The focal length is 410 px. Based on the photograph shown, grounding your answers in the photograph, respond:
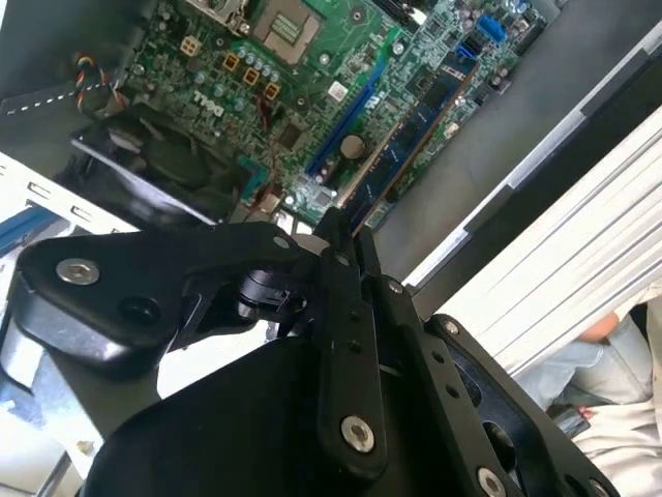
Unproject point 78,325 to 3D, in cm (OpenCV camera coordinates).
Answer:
(-4.1, 1.3, 6.5)

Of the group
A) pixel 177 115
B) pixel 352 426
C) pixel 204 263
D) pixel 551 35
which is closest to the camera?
pixel 352 426

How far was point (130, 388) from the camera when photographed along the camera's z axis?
0.228 feet

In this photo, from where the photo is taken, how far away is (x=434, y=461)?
68mm

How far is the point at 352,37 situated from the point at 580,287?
356 millimetres

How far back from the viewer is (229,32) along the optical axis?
12.13 inches

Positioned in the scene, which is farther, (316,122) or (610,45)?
(316,122)

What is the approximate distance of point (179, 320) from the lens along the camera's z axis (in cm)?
7.5

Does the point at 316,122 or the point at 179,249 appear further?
the point at 316,122

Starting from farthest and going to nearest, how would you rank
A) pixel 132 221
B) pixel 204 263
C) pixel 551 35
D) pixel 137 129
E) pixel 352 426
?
pixel 551 35 > pixel 137 129 > pixel 132 221 > pixel 204 263 > pixel 352 426

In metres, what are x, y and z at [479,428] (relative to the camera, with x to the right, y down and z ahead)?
(0.027, 0.033, 0.074)

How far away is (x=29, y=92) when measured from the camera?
0.230 metres

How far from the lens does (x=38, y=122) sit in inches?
9.36

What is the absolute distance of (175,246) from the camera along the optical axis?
0.090m

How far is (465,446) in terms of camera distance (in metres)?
0.067

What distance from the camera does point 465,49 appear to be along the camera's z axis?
30.6 cm

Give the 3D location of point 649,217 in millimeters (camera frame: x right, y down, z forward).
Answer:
(316, -30, 400)

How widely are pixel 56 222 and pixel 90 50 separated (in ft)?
0.515

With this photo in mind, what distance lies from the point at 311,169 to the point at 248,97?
77 millimetres

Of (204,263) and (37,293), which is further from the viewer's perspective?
(204,263)

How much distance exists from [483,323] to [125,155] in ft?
1.325

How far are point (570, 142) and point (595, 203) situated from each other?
24.6 centimetres

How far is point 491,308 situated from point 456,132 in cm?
21.6
